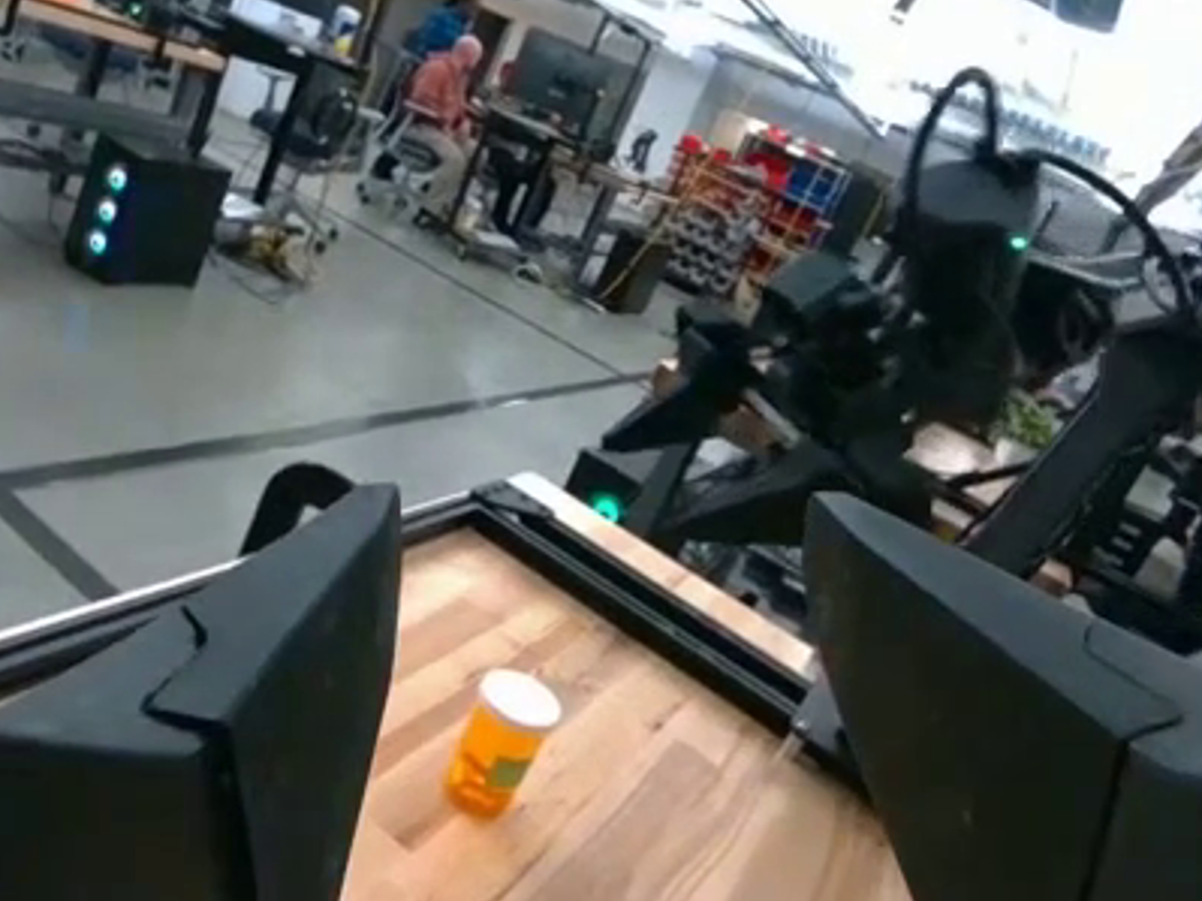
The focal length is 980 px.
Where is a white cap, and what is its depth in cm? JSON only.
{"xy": [516, 697], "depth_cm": 51.9}
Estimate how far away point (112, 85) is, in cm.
414.3
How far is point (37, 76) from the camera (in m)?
3.846
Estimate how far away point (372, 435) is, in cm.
326.6
